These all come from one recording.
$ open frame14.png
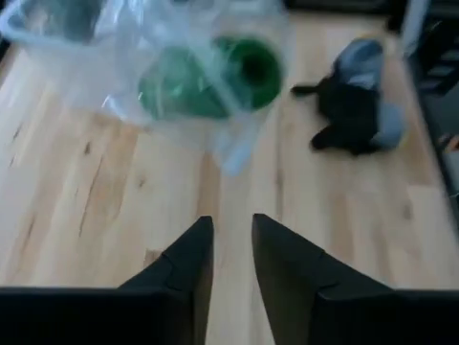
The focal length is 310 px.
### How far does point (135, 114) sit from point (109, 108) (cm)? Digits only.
4.2

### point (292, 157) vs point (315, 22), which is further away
point (315, 22)

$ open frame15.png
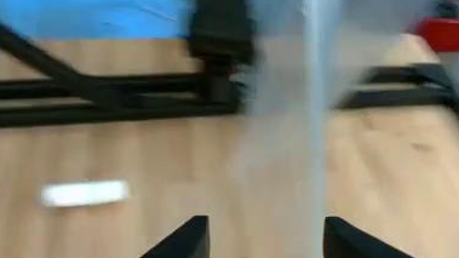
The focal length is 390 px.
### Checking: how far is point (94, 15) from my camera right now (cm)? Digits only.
213.6

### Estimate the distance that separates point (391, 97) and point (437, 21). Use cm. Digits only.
185.8

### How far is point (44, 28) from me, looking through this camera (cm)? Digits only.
201.5

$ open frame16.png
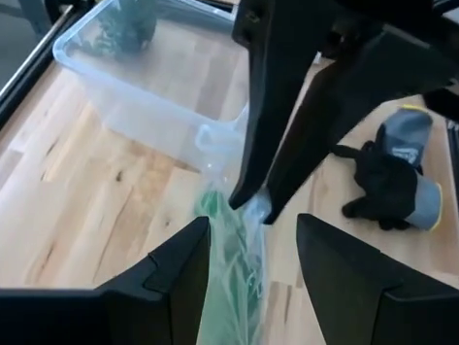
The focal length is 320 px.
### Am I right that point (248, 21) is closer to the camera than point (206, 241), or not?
No.

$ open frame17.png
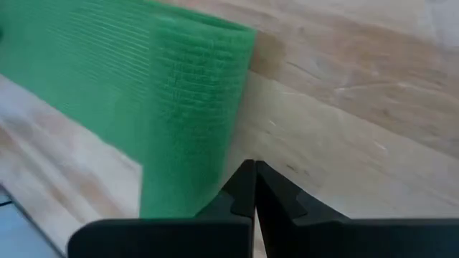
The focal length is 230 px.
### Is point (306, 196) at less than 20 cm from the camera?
Yes.

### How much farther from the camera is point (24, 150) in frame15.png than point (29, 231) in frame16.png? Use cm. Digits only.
6.5

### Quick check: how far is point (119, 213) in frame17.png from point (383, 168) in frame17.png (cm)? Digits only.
19.6

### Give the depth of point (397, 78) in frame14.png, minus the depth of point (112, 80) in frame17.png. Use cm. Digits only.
43.2

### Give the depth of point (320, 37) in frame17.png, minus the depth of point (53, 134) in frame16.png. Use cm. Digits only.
-40.7

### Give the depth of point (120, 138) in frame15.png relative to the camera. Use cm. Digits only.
50.7

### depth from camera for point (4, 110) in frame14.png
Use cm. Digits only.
47.4

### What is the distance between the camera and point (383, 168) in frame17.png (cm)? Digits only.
8.5

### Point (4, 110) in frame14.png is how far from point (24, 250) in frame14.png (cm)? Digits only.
24.8

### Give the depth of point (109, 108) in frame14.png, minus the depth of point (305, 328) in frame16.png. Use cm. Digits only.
7.1

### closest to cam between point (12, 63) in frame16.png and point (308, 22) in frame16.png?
point (308, 22) in frame16.png

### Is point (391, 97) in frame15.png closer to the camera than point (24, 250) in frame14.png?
No.

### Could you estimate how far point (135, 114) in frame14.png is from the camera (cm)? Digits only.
46.7

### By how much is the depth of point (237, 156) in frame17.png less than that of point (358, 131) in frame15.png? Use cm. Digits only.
44.0

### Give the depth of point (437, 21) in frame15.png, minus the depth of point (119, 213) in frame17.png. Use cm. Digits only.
195.7

